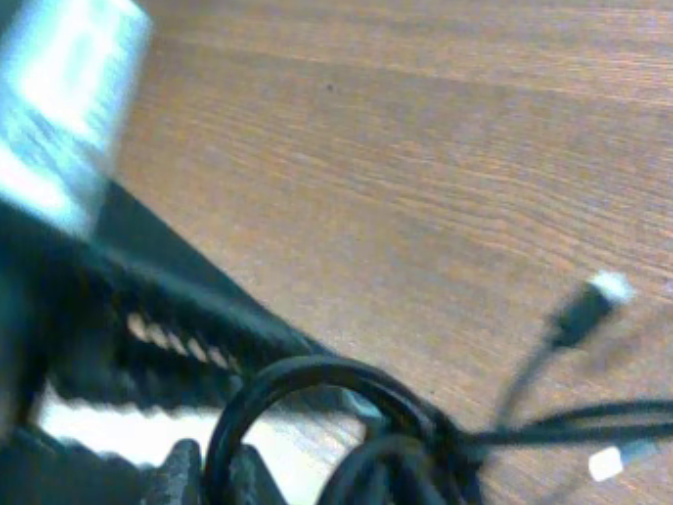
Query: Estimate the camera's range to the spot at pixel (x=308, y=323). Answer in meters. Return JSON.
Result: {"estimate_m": 0.474}
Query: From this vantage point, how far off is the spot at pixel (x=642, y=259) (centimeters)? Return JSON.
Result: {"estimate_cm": 38.1}
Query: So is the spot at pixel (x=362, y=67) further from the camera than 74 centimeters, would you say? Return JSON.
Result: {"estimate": false}
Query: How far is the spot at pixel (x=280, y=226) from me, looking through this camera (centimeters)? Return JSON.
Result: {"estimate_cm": 51.4}
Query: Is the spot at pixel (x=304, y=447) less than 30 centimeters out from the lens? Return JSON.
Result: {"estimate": false}
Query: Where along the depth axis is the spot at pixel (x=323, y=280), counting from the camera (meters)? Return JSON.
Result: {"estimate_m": 0.478}
